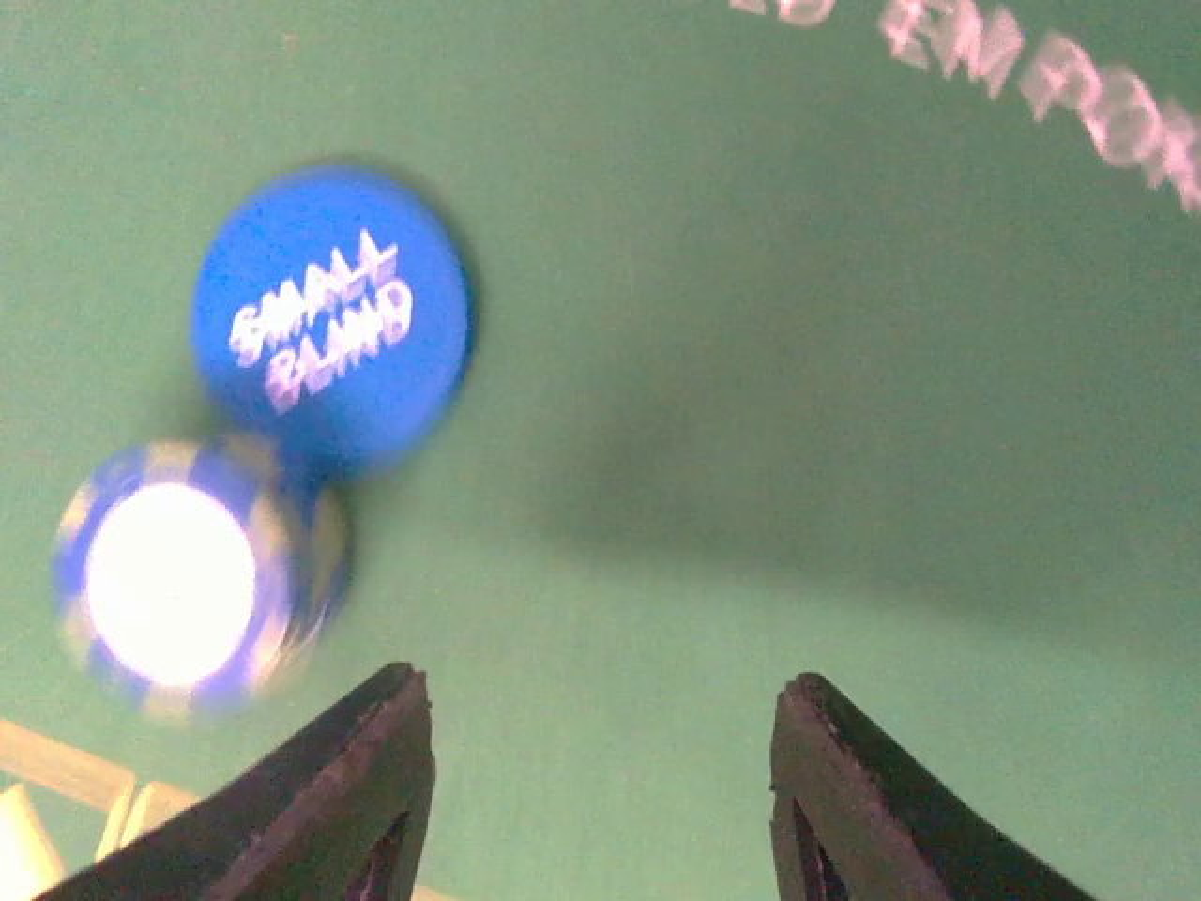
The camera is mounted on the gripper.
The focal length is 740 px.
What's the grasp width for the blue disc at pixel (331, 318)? 4.9 centimeters
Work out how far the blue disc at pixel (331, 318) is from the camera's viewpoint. 12.3 centimeters
